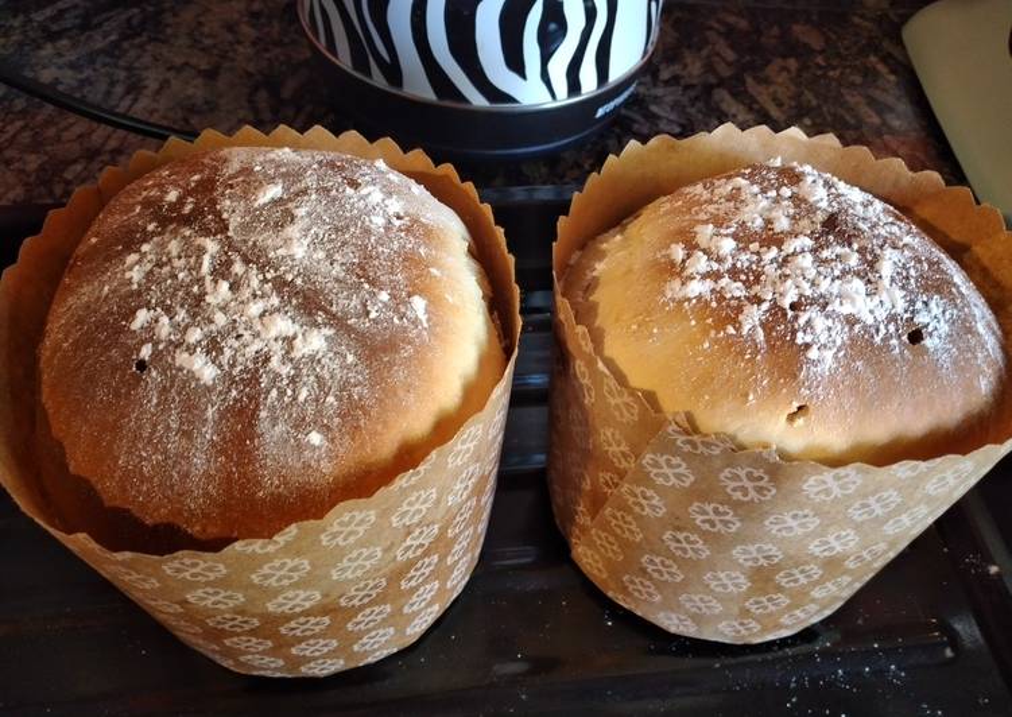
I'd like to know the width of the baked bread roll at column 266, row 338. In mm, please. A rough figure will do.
roughly 130 millimeters
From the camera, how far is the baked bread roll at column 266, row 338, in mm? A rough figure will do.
Approximately 381 millimeters.
